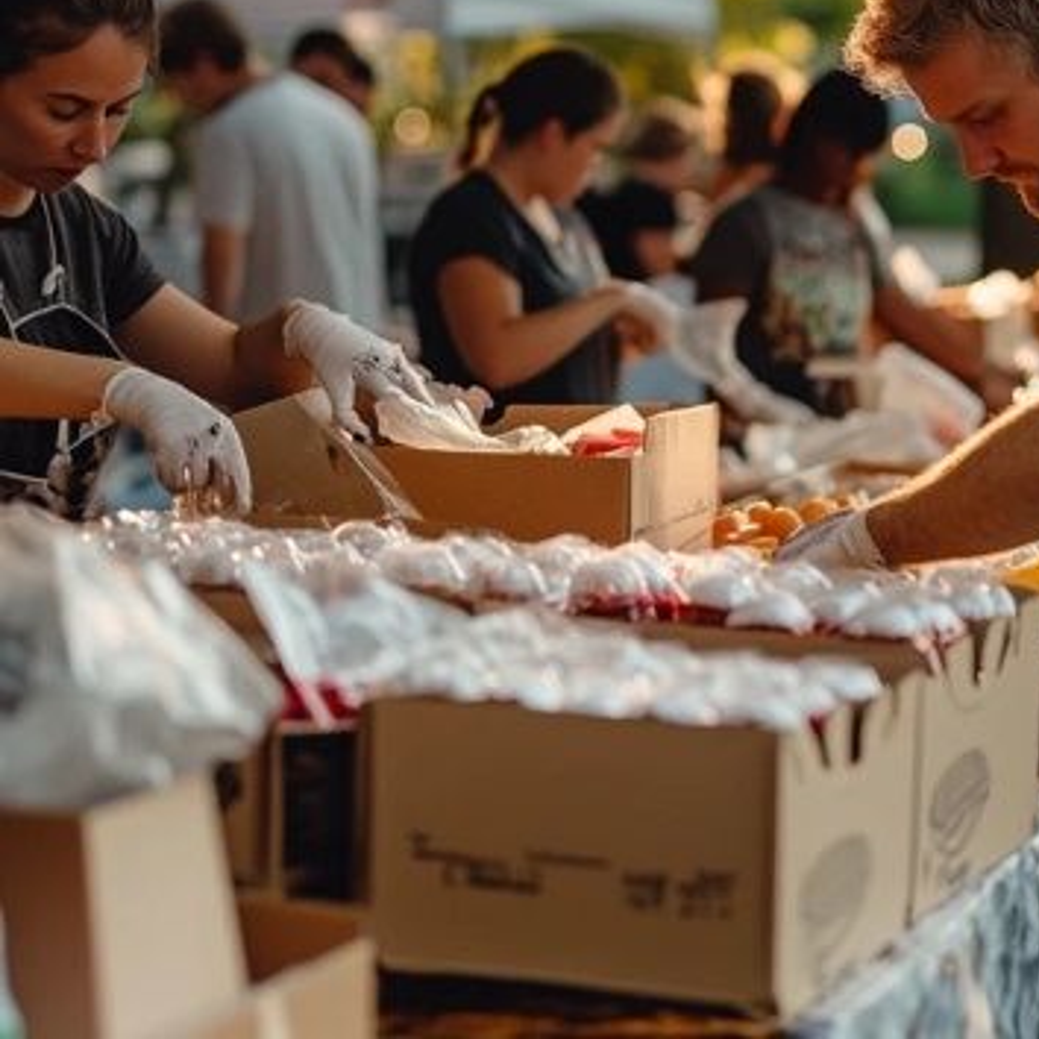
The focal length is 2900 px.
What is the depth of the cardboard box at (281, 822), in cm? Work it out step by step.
Endpoints: (290, 720), (290, 897)
True size ~ 15.6 cm
Size in pixels = 897 - 720 = 177 px
Depth = focal length * true size / size in pixels = 2900 * 15.6 / 177 = 255.6 cm
